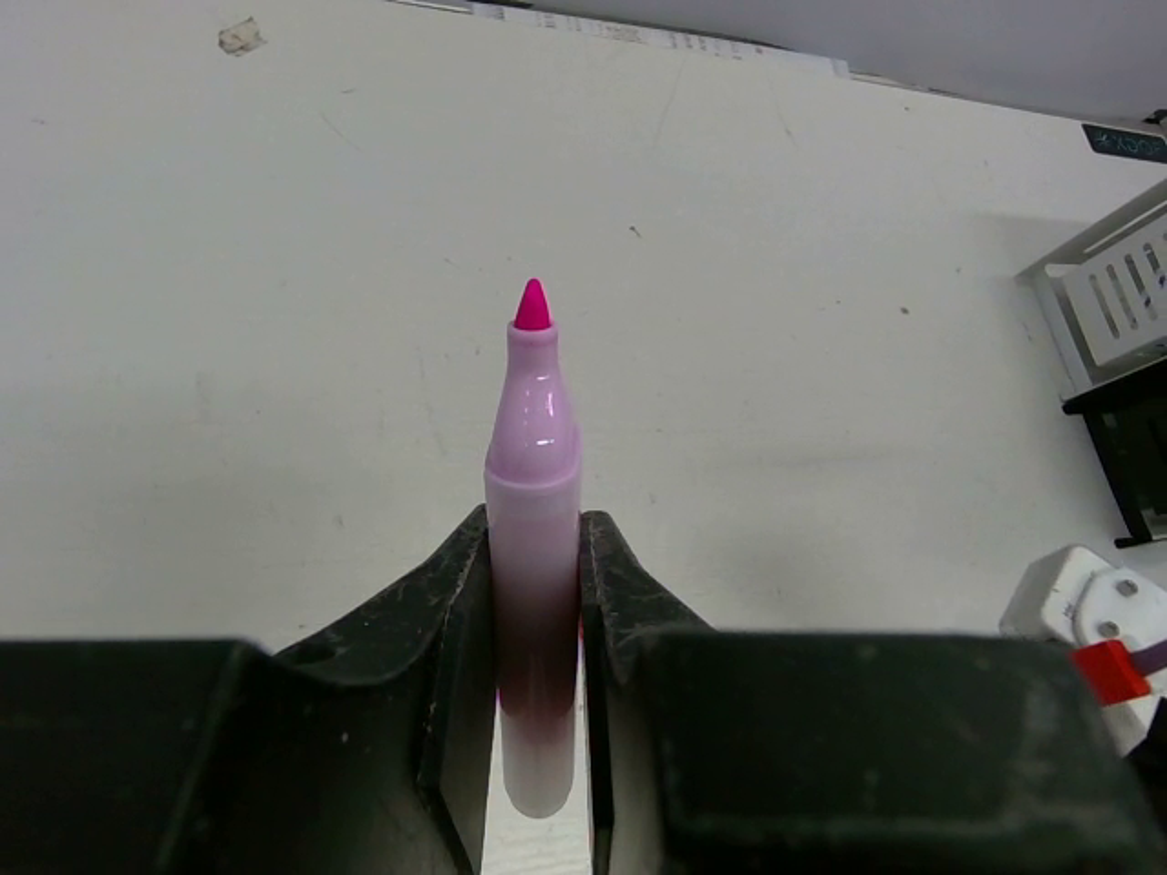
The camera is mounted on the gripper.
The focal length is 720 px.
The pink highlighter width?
1.4 cm.

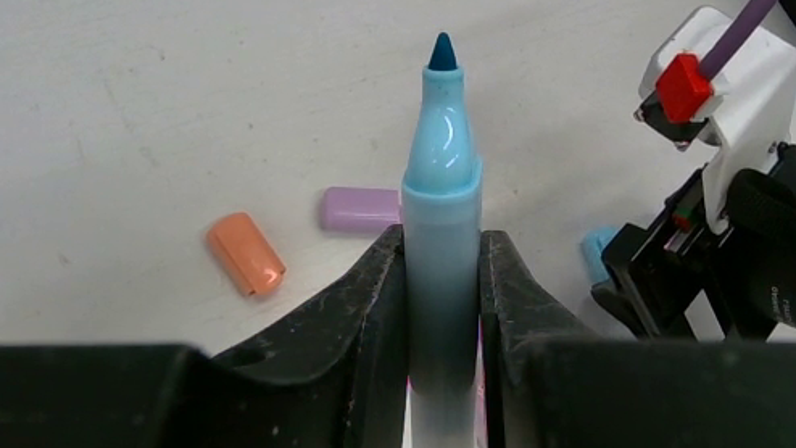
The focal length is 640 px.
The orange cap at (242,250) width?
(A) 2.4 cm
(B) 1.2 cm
(A)

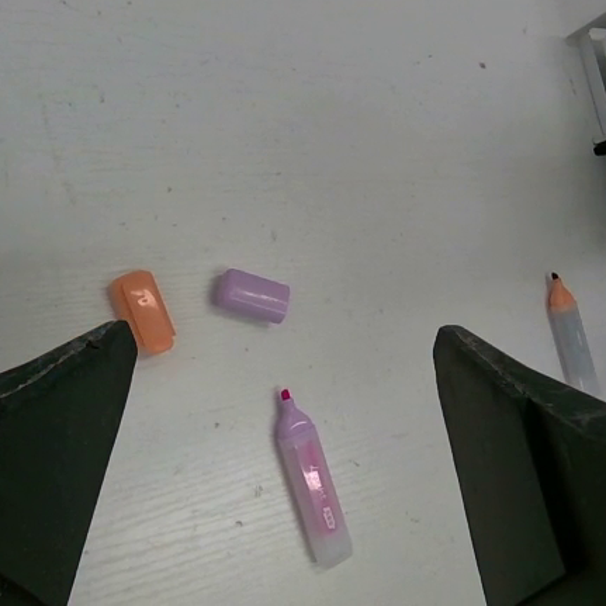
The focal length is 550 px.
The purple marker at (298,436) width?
2.3 cm.

